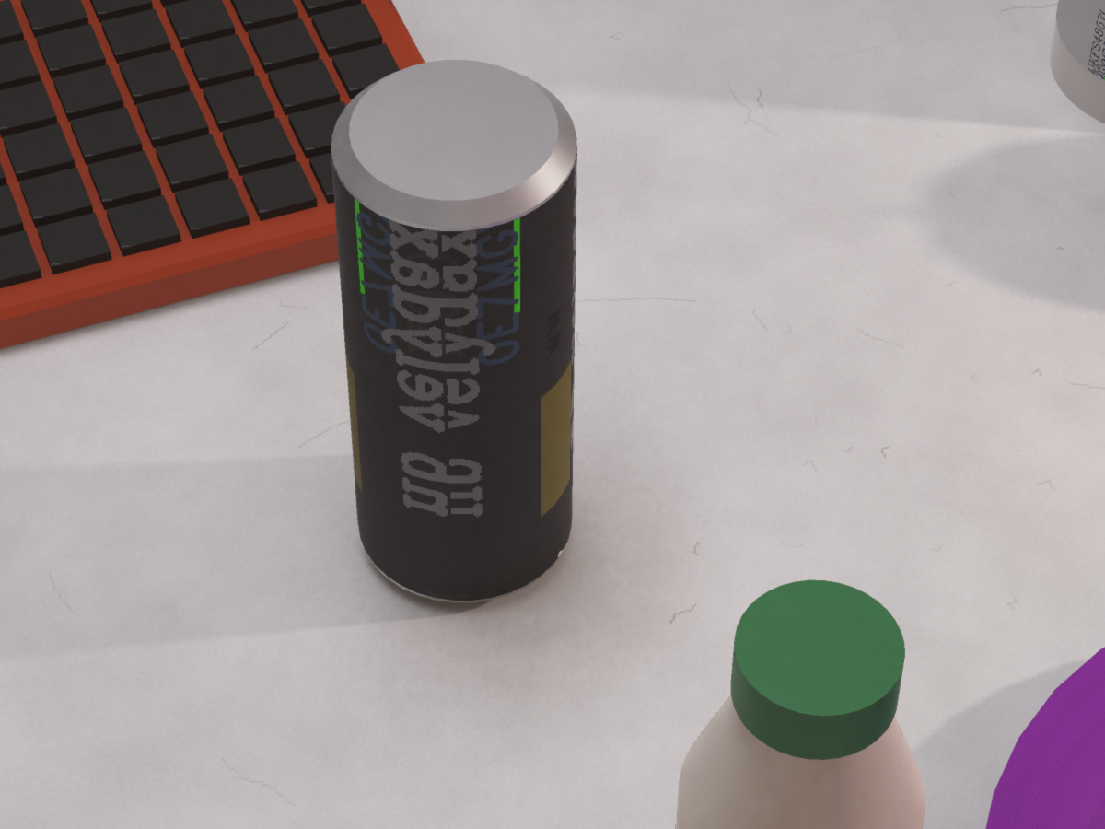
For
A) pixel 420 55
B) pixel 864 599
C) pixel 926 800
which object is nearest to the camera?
pixel 864 599

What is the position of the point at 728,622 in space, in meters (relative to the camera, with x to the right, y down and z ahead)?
(0.043, 0.050, 0.691)

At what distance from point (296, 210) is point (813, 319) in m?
0.142

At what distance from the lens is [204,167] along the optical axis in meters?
0.774

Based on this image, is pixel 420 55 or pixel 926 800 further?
pixel 420 55

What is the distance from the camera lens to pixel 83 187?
768 mm

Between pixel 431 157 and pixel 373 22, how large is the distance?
0.219 meters

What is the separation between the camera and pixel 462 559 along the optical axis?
677 millimetres

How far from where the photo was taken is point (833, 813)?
20.04 inches

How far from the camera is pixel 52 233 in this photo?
75.6cm

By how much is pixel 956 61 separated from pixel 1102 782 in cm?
26.3

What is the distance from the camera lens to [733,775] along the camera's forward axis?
0.513 metres

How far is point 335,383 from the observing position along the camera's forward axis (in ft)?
2.439

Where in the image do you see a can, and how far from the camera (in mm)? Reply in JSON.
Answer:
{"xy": [459, 324], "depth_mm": 618}

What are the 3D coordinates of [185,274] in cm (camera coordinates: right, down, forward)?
(-9.7, -3.7, 75.4)

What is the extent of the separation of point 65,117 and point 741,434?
0.212 meters

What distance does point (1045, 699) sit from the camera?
676 mm

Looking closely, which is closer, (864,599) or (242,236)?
(864,599)
